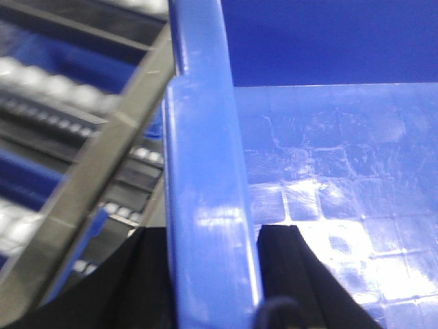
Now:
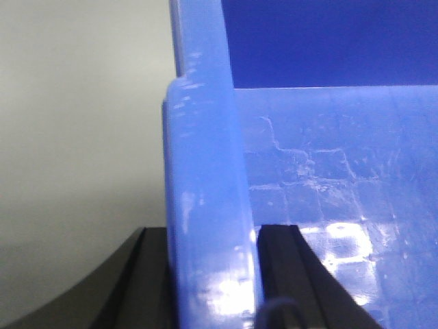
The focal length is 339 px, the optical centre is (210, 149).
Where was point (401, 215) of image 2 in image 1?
[401, 213]
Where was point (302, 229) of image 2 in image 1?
[302, 228]
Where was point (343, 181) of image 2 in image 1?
[343, 180]
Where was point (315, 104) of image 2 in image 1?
[314, 102]
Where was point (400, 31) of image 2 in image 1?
[400, 28]
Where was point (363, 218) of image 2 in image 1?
[363, 216]
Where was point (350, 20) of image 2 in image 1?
[350, 17]
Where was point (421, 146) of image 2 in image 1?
[421, 144]
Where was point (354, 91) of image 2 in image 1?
[354, 89]
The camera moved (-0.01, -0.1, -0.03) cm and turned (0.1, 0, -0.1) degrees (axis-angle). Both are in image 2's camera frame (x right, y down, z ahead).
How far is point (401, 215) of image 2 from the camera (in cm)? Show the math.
Match in image 1: (401, 213)
Lens distortion: small
Without the rotation = (401, 213) rotated by (-0.1, 0, 0.1) degrees = (401, 214)
Shift in y = 214 − 215 = -1 px, too small to triangulate
Estimated depth ≈ 28.3 cm
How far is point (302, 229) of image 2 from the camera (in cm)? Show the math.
Match in image 1: (302, 228)
Lens distortion: small
Without the rotation = (302, 228) rotated by (-0.1, 0, 0.1) degrees = (302, 229)
Shift in x = 302 − 302 = 0 px, too small to triangulate
Estimated depth ≈ 26.4 cm
